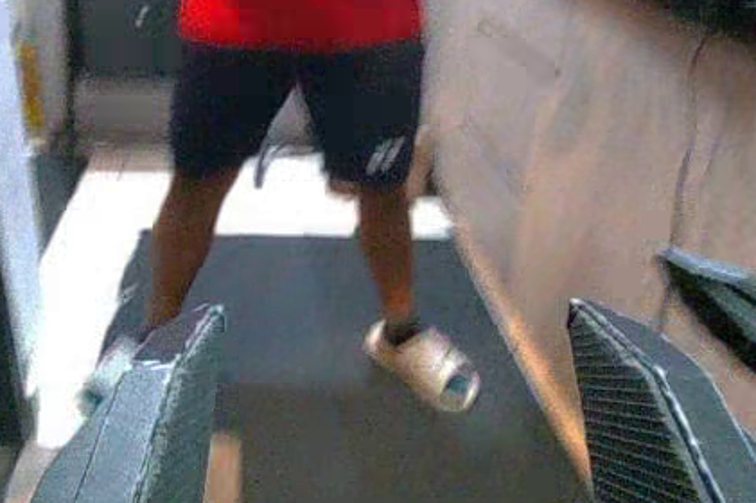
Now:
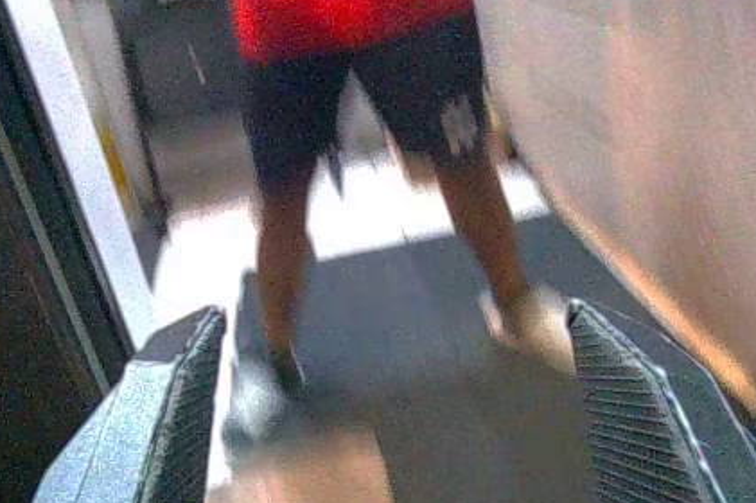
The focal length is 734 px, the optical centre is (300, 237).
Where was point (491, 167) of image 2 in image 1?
[405, 194]
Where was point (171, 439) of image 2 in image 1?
on the gripper
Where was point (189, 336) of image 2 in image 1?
on the gripper
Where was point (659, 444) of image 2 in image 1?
on the gripper
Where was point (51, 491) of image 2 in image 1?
on the gripper
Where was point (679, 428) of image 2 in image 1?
on the gripper
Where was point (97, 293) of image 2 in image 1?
out of view
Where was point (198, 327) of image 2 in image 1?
on the gripper
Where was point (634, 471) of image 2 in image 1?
on the gripper
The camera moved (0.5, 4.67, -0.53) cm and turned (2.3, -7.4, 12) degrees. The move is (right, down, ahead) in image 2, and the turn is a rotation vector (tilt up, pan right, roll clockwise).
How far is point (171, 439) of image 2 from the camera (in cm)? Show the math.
Match in image 1: it moves with the camera, so can't triangulate
Estimated depth ≈ 8.2 cm
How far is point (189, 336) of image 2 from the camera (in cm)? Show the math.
Match in image 1: it moves with the camera, so can't triangulate
Estimated depth ≈ 9.9 cm
